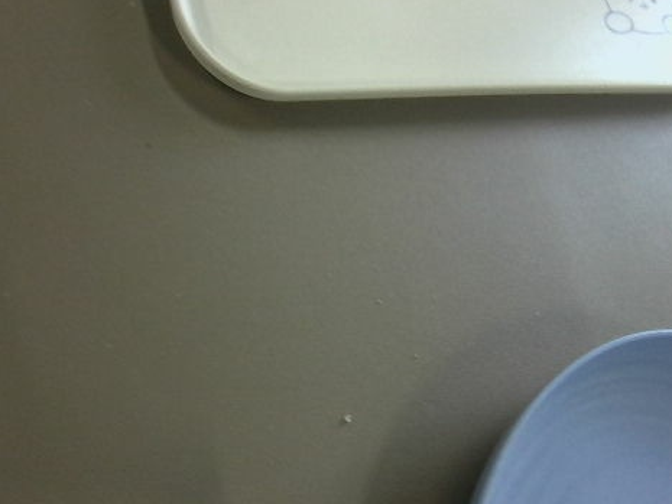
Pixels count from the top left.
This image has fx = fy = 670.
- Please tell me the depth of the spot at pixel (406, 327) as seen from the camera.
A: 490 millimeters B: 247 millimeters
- B
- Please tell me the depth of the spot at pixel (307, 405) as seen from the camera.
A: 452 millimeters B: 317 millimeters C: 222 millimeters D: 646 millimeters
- C
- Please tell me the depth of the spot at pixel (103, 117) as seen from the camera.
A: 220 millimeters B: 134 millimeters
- A
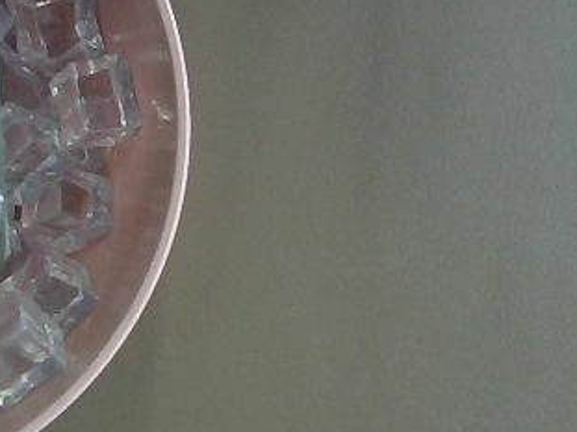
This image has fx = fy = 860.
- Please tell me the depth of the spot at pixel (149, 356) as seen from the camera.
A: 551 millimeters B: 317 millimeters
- B
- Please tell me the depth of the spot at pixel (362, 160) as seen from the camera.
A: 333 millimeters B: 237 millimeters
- A
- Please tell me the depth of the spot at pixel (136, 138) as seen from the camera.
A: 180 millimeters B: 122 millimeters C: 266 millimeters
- C
